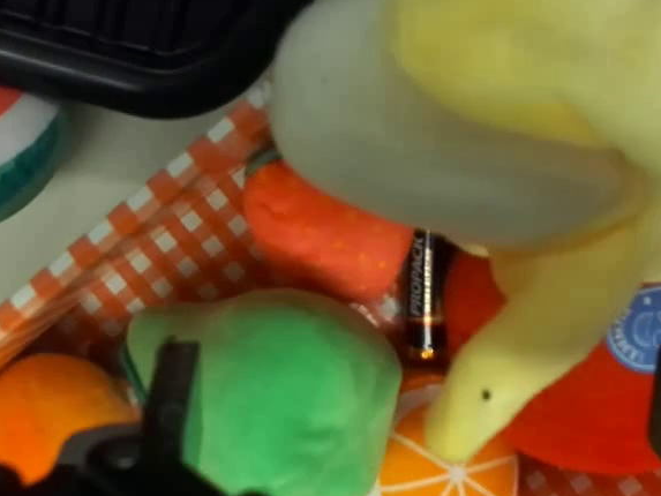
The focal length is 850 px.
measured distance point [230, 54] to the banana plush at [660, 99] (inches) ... 5.1
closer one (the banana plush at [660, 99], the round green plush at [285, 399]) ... banana plush
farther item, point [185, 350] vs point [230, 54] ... point [230, 54]
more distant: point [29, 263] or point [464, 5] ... point [29, 263]
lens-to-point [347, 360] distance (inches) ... 8.2
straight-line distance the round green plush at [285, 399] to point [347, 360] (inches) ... 0.7
